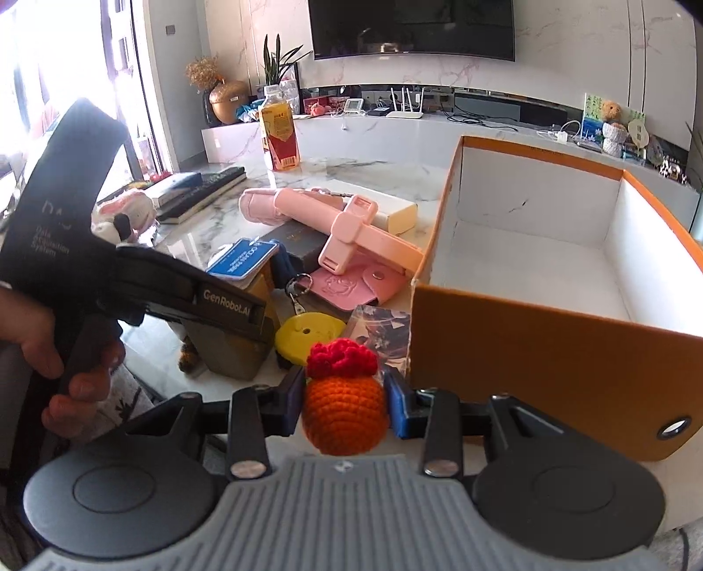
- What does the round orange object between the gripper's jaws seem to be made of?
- Crocheted yarn
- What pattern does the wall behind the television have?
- Marble-like veining
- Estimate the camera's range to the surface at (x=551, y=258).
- 31.9cm
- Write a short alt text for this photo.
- A gripper holds a small round orange item beside an open box on a cluttered table.
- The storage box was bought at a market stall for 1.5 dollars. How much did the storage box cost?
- 1.5 dollars
